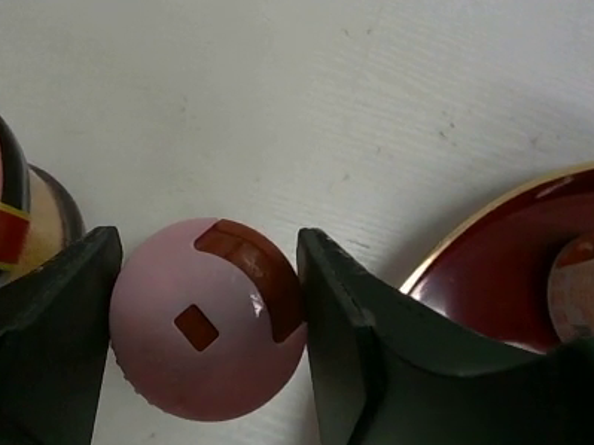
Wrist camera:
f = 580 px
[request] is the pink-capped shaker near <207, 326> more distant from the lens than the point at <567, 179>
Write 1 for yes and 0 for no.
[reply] 0
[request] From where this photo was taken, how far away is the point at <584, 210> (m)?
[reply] That's 0.276 meters.
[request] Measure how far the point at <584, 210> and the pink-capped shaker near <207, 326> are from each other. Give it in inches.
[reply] 8.4 inches
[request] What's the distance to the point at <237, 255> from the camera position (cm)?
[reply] It's about 12.8 centimeters away.
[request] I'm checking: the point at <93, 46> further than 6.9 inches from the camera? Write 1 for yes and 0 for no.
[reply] 1
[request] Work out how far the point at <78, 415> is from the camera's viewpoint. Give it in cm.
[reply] I'd estimate 11.4 centimeters.
